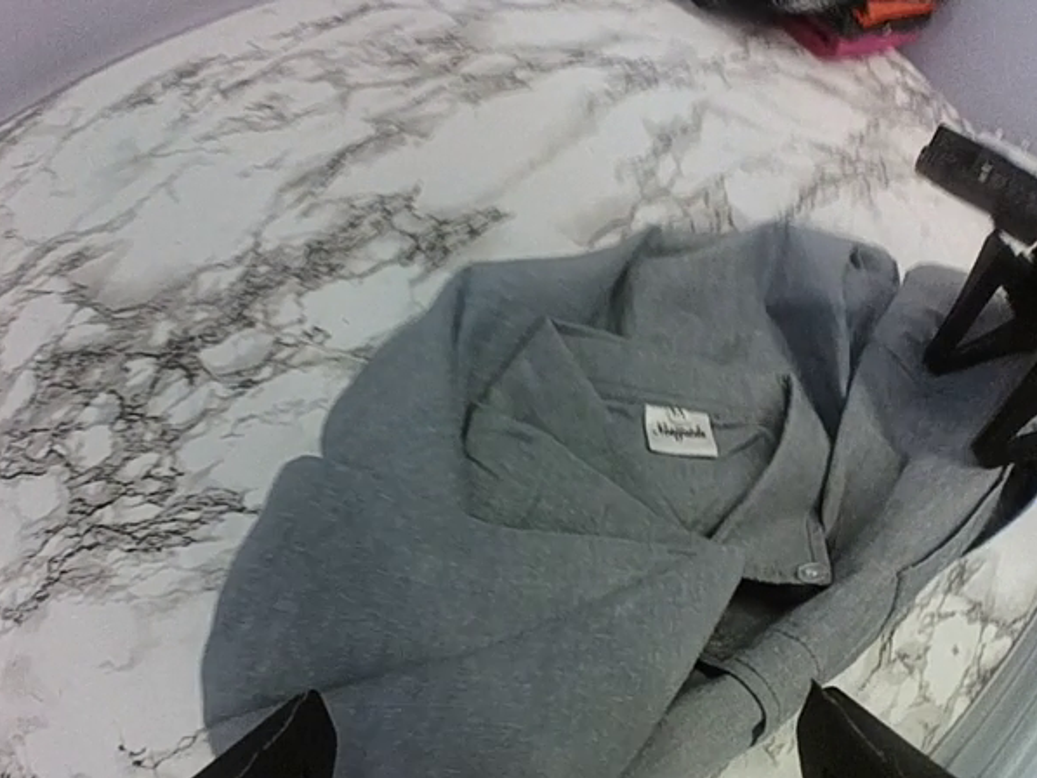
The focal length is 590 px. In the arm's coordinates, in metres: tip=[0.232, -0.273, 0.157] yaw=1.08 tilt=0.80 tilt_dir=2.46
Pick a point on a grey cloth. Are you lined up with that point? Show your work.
Grey cloth: at (544, 617)
Going straight down, the gripper lands at: (501, 677)
Error right in the picture: about 0.007 m
Error up in the picture: about 0.024 m
Picture right, in the arm's axes = (cos(yaw), sin(yaw)) = (cos(1.08), sin(1.08)) = (0.471, 0.882)
Picture up, in the arm's axes = (-sin(yaw), cos(yaw)) = (-0.882, 0.471)
Move = error right * picture right + error up * picture up = 0.007 * (0.471, 0.882) + 0.024 * (-0.882, 0.471) = (-0.018, 0.017) m
Target = tip + move = (0.232, -0.273) + (-0.018, 0.017) = (0.214, -0.256) m
Length of the move = sqrt((-0.018)^2 + 0.017^2) = 0.025 m
Lined up (within 0.02 m)? 0.025 >= 0.02, so no
